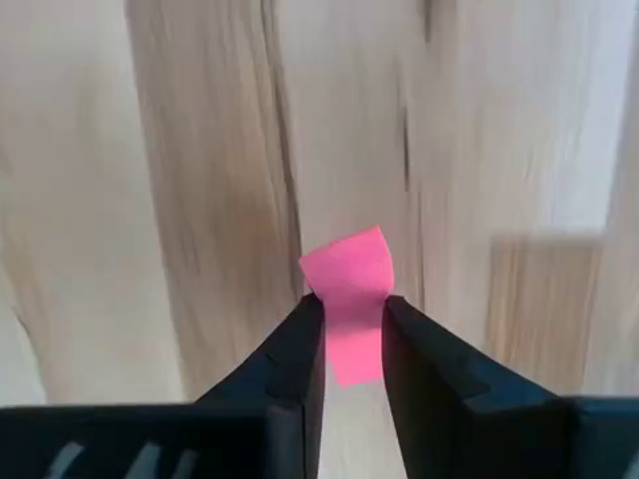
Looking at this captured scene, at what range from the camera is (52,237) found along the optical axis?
134 millimetres

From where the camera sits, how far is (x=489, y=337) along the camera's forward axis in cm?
13.5

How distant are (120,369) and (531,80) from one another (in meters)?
0.15

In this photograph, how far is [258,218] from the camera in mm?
129

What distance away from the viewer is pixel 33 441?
3.5 cm

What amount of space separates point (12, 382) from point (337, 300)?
12.9 centimetres

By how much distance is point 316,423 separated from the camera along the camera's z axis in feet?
0.25

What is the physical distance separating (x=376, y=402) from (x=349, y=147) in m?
0.08

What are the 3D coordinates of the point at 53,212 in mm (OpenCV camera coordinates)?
(-82, -8, 131)

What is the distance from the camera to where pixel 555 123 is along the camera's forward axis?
0.12m

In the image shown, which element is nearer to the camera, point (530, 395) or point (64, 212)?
point (530, 395)

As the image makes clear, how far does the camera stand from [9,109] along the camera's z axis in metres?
0.12

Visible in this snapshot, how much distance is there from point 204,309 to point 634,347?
135 millimetres

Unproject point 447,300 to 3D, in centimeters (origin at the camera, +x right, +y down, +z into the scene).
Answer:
(3.9, 1.9, 13.2)

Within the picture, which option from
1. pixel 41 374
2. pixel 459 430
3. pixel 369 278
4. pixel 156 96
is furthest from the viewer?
pixel 41 374

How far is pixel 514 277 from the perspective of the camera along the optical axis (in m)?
0.13

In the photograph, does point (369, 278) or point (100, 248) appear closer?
point (369, 278)
